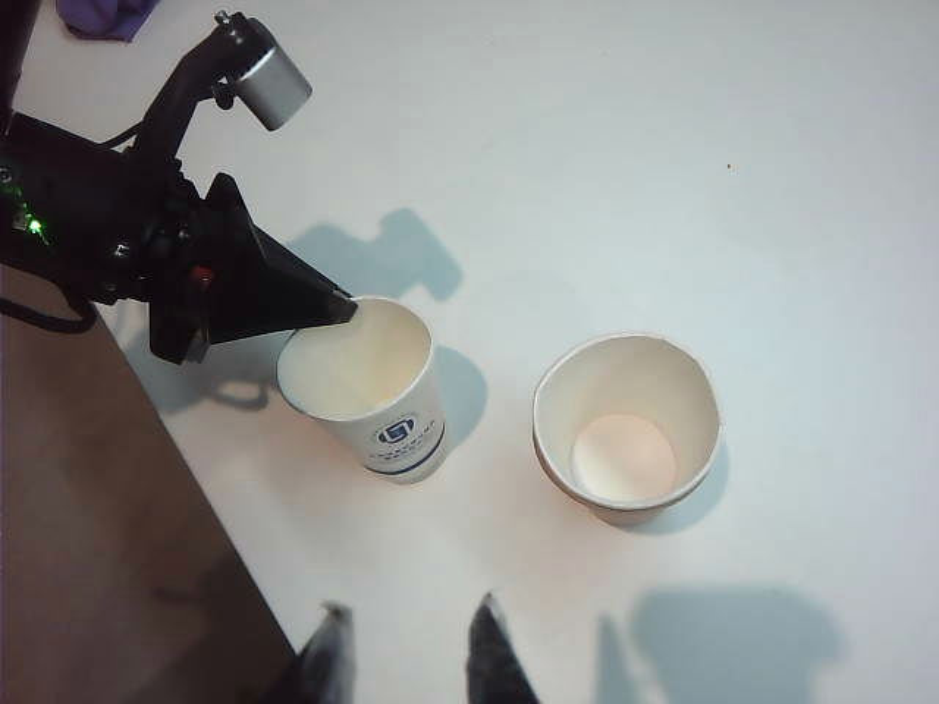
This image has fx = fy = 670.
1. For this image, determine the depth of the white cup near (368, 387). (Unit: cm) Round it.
36 centimeters
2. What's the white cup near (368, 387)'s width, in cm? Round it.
9 centimeters
